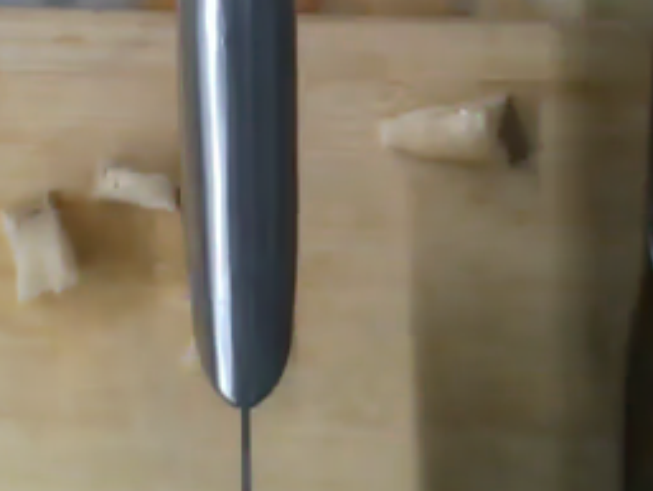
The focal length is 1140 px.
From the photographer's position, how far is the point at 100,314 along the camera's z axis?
331 millimetres

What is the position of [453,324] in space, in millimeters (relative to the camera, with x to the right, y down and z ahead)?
(36, 23, 333)

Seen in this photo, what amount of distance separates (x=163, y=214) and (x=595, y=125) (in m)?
0.126

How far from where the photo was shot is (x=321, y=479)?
335mm

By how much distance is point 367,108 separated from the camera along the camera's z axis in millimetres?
328

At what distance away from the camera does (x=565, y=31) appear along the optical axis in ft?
1.077

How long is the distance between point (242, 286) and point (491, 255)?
185 mm

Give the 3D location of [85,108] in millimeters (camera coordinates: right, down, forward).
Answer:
(-70, -40, 327)

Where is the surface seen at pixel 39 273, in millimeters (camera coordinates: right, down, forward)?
(-80, 8, 316)

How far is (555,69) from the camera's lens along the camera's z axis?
0.329m

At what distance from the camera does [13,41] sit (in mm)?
325

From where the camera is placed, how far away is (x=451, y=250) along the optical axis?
1.088 feet

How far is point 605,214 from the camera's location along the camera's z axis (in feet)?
1.087

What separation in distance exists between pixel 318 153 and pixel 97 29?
7.3 cm

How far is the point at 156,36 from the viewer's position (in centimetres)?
32.6

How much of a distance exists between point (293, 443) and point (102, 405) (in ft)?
0.186

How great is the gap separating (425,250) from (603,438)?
2.92 inches
